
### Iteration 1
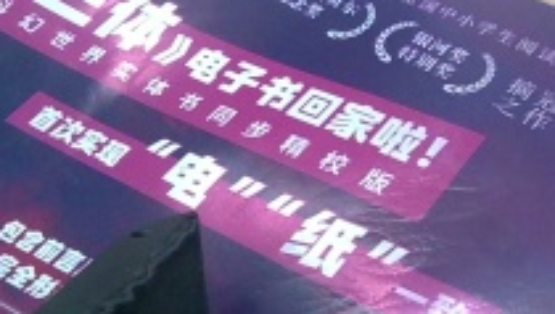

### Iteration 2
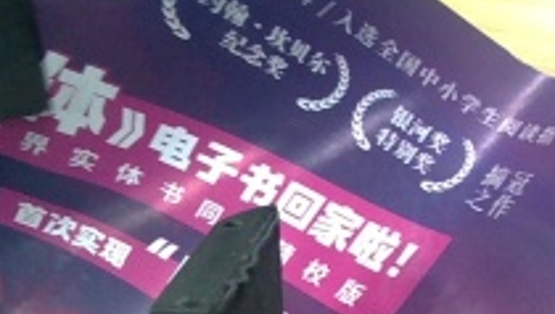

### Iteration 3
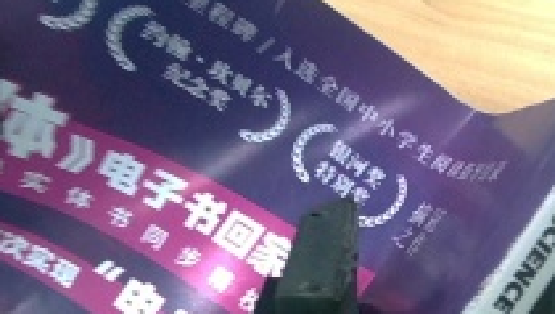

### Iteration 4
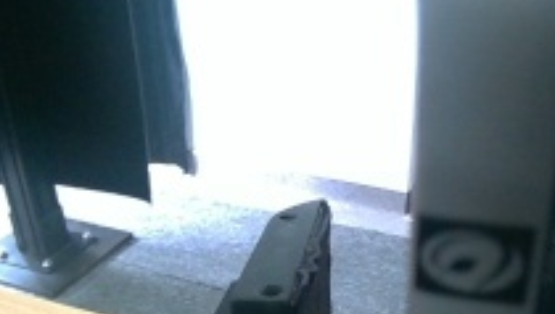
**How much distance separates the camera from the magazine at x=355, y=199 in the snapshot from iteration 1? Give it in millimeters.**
About 109 mm

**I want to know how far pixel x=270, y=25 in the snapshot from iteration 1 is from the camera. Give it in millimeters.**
About 143 mm

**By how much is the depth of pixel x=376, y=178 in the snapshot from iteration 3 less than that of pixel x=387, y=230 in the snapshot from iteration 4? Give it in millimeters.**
1515 mm

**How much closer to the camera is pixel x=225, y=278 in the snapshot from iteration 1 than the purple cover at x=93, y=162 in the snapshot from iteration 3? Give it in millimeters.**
43 mm

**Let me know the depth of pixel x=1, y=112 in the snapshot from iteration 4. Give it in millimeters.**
About 1435 mm

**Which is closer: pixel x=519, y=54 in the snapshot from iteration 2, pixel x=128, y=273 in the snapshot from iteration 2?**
Pixel x=128, y=273 in the snapshot from iteration 2

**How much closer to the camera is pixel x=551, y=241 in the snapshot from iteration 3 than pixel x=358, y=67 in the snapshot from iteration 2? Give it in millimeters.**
75 mm

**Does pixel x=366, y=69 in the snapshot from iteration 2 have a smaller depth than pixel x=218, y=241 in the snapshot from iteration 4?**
Yes

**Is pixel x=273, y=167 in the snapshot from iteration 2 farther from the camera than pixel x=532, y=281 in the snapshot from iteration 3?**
Yes

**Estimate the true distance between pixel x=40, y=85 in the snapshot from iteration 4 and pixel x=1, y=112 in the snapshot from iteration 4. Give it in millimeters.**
About 103 mm

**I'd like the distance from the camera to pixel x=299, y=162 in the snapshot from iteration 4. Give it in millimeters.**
About 1884 mm

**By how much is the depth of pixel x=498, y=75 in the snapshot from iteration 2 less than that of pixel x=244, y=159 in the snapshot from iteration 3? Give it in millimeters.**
21 mm

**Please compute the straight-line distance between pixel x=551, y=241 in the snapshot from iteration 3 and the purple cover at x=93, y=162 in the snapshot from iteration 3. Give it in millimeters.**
About 114 mm

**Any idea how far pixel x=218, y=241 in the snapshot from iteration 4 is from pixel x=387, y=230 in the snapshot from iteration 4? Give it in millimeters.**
About 487 mm

